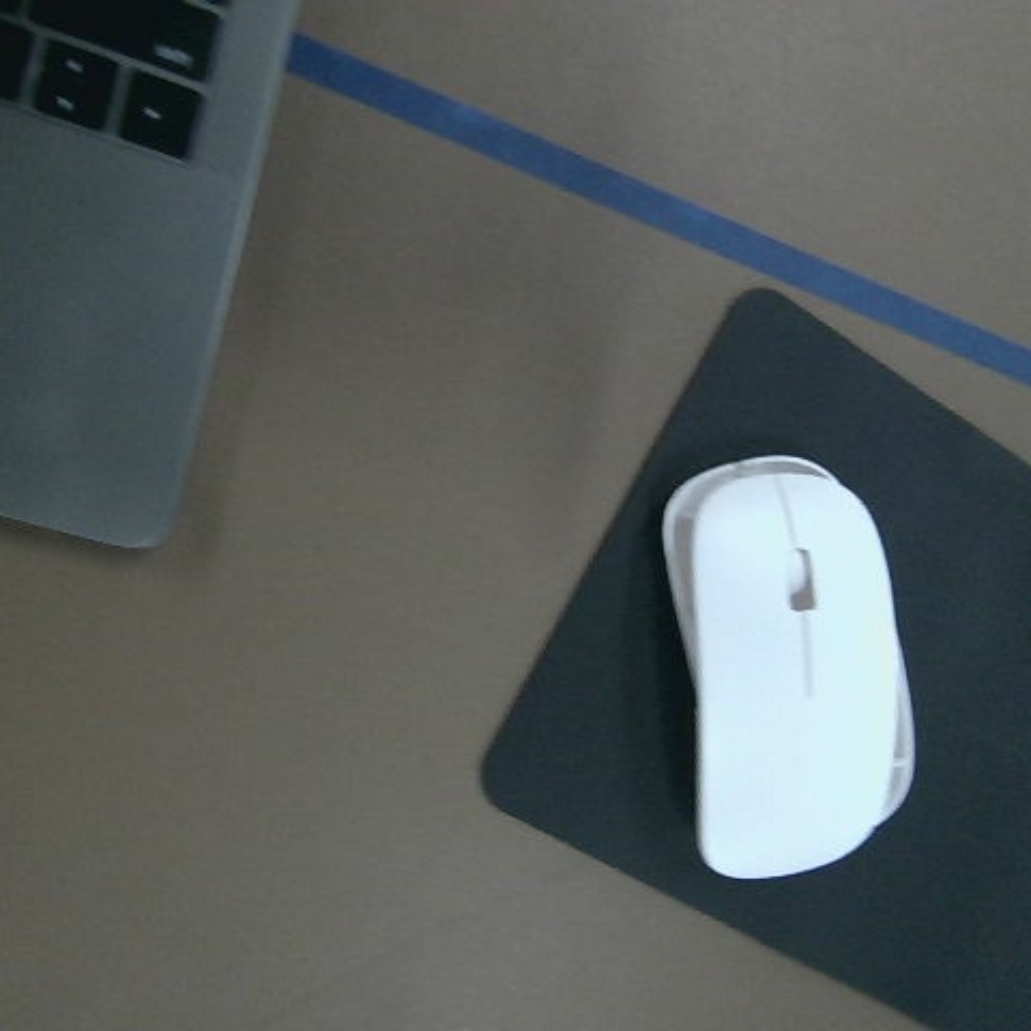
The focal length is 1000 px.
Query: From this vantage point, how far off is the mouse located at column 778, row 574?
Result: 10.4 inches.
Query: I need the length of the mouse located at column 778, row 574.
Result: 4.6 inches.
